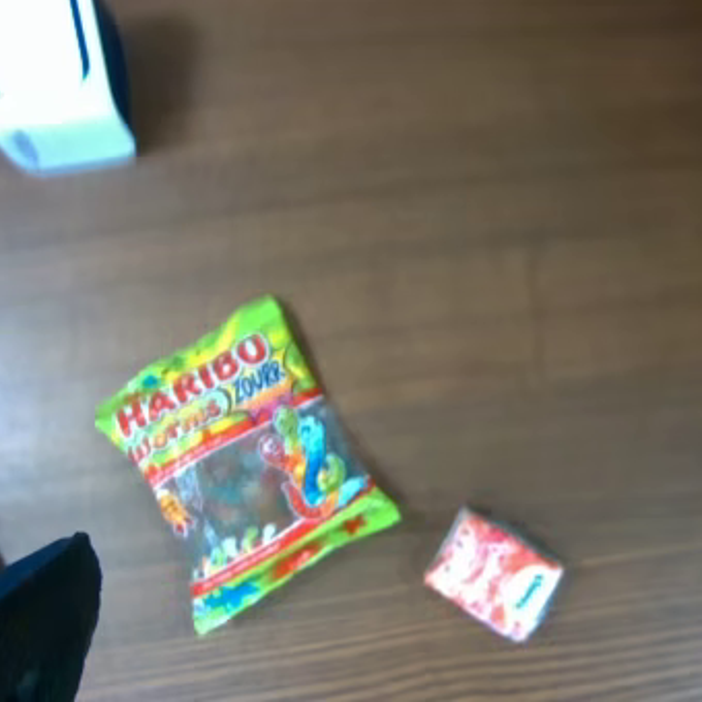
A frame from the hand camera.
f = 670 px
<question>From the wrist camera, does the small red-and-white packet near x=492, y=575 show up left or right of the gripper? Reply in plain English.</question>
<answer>To line up with the small red-and-white packet near x=492, y=575, the gripper must shift right.</answer>
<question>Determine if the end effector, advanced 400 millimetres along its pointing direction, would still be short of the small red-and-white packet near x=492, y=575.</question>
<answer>No</answer>
